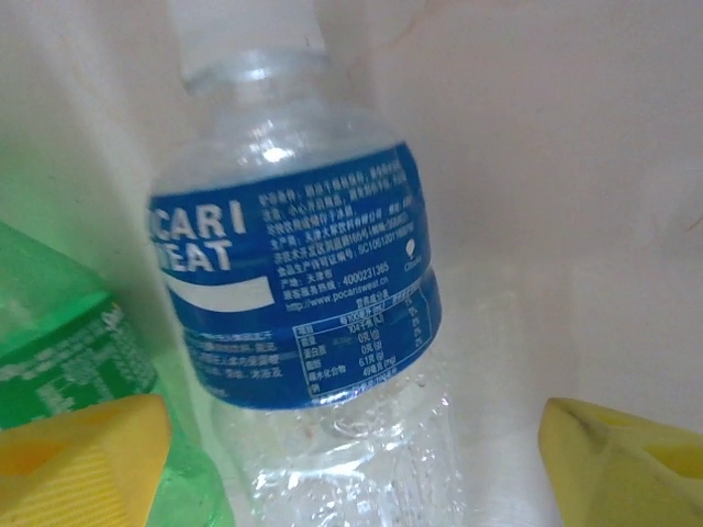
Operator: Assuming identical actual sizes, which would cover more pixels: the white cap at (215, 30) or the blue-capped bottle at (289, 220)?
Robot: the blue-capped bottle
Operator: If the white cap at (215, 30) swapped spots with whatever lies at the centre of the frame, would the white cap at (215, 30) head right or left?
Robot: right
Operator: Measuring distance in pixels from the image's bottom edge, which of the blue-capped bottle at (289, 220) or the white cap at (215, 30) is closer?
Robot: the blue-capped bottle
